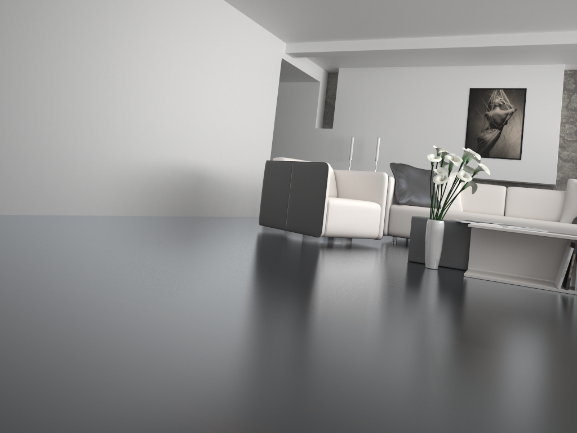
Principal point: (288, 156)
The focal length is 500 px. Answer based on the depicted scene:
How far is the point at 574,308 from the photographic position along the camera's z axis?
229 cm

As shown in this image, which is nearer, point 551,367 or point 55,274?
point 551,367

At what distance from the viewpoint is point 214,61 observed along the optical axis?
5.66 meters

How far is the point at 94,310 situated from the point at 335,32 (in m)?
5.57

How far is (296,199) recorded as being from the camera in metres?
4.26

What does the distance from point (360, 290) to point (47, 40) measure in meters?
3.05

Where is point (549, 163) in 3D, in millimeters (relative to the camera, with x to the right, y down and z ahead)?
(3495, 84, 6640)

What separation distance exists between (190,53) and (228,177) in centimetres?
160

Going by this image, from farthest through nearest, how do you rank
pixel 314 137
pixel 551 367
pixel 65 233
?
pixel 314 137 → pixel 65 233 → pixel 551 367

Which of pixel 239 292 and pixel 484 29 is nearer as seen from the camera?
pixel 239 292

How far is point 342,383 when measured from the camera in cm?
105

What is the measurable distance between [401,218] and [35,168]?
3332mm

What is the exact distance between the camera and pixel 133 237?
10.2 ft

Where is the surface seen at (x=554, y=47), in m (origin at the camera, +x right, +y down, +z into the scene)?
(3.04, -1.25, 5.66)

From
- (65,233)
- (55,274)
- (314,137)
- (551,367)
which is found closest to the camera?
(551,367)

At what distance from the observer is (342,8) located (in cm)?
560

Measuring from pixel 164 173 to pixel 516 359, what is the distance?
4.14 m

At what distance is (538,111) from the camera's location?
6766mm

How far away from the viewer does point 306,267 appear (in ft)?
8.68

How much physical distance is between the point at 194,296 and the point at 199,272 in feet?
1.58

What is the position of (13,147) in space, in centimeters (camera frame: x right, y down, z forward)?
(-199, -6, 358)

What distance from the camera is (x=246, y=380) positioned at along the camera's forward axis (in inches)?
39.7

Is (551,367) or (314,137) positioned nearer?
(551,367)
